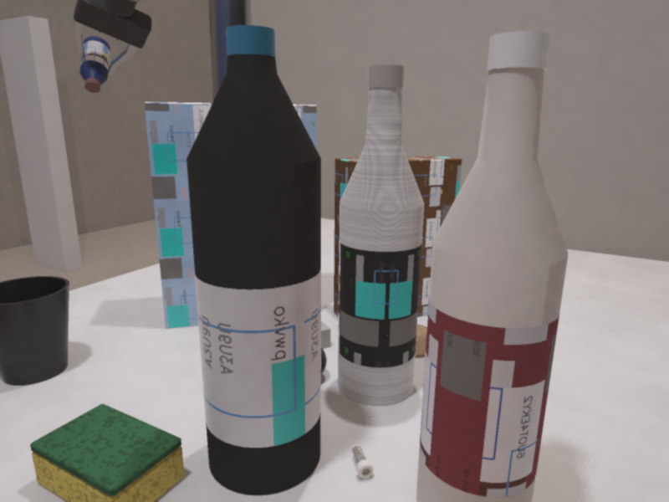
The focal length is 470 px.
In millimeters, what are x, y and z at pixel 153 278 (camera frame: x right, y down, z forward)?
(-303, 46, 791)

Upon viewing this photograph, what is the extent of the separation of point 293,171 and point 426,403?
16.9 cm

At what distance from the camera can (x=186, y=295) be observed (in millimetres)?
595

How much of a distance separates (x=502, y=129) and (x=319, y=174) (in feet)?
0.383

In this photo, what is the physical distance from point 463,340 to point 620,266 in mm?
768

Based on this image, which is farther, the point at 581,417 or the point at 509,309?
the point at 581,417

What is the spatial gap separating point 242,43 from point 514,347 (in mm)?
236

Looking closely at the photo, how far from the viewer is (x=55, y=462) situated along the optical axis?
0.321 meters

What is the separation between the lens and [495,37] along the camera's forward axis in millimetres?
247

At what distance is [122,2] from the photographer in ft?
2.917

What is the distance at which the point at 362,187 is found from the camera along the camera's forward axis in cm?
40.1

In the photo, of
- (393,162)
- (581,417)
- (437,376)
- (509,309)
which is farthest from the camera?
(581,417)

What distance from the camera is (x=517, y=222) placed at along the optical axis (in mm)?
248

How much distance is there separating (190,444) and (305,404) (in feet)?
0.401

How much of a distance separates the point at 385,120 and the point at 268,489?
0.976 ft

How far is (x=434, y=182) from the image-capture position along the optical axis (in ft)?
1.965

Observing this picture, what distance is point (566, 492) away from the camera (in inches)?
13.41

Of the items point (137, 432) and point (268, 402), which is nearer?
point (268, 402)

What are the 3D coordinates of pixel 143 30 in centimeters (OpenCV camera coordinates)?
(-38.5, -44.4, 95.1)

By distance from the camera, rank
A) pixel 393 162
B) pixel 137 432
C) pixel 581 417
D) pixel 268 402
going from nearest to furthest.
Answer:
pixel 268 402, pixel 137 432, pixel 393 162, pixel 581 417

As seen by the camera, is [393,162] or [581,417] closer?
[393,162]

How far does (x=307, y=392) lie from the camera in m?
0.333

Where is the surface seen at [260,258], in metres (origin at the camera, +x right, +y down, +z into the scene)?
(-0.045, 0.004, 0.289)
